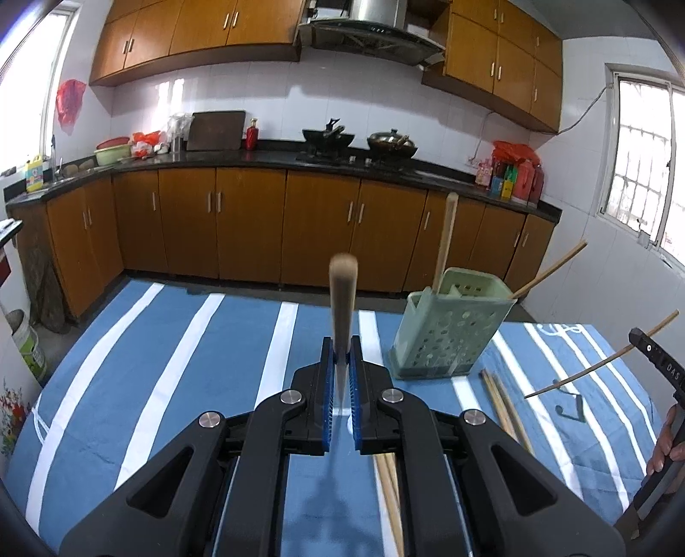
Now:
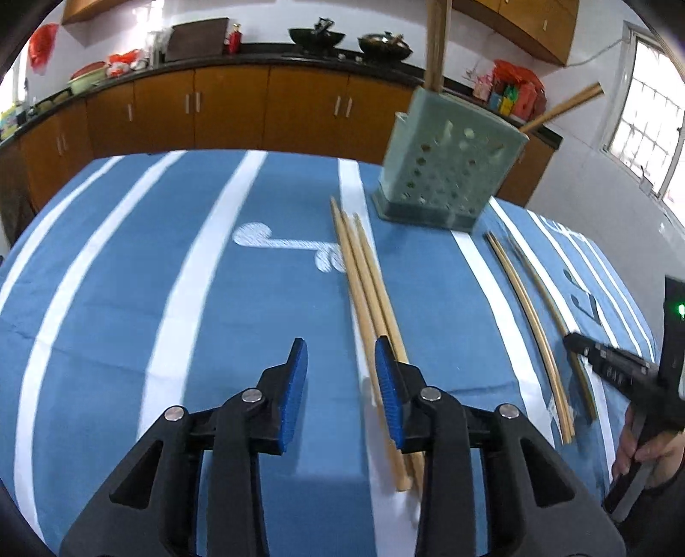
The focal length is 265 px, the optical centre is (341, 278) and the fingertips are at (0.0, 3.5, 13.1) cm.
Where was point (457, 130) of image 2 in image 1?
[456, 315]
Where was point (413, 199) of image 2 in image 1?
[422, 363]
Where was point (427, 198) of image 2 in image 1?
[433, 356]
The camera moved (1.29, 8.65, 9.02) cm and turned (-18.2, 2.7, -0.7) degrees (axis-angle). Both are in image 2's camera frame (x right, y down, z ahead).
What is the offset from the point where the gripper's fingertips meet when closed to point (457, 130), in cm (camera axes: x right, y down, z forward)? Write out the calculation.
In image 1: (456, 315)
Lens distortion: too large to triangulate
Depth by eye ≈ 19.9 cm
Right of the camera ≈ 10.7 cm
Down from the camera ≈ -13.5 cm
From the fingertips = (right, down, depth) - fingertips = (10.7, -13.5, 19.9) - (0.0, 3.5, 13.1) = (10.7, -17.0, 6.8) cm
Between the fingers? no
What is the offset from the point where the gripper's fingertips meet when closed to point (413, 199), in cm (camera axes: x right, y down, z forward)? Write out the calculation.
In image 1: (422, 363)
Lens distortion: too large to triangulate
Depth by eye ≈ 26.1 cm
Right of the camera ≈ 7.5 cm
Down from the camera ≈ -8.3 cm
From the fingertips = (right, down, depth) - fingertips = (7.5, -8.3, 26.1) - (0.0, 3.5, 13.1) = (7.5, -11.8, 13.0) cm
Between the fingers? no
